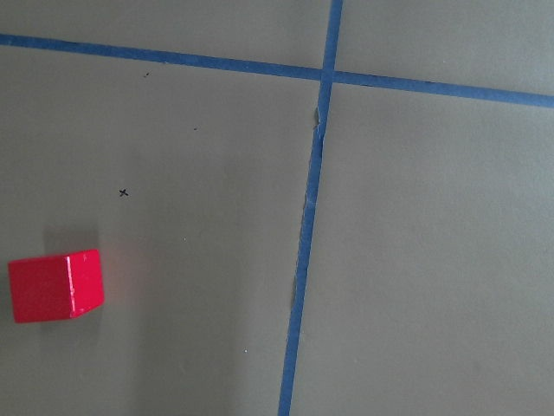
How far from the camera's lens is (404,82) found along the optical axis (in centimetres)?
34.5

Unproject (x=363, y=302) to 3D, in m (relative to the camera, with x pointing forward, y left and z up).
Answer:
(0.347, -0.074, -0.083)

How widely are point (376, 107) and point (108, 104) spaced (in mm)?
235

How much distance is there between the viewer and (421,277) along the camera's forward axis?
13.59 inches

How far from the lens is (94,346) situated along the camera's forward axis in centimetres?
35.5

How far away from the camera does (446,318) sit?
1.130ft

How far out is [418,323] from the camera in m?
0.34

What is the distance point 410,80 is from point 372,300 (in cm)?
19.3

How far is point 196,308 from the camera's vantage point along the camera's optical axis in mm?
352

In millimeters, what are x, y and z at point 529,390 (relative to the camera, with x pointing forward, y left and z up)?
(342, -216, -158)

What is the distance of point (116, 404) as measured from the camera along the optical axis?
354 mm

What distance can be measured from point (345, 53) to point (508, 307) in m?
0.26

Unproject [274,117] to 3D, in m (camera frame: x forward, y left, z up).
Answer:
(0.349, 0.003, 0.078)

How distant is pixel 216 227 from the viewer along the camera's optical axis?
0.35 m

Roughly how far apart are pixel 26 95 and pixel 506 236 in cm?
43.9

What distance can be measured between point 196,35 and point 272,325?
0.26 meters

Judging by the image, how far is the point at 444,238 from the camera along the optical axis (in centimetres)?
34.5

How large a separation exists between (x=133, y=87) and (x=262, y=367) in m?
0.27
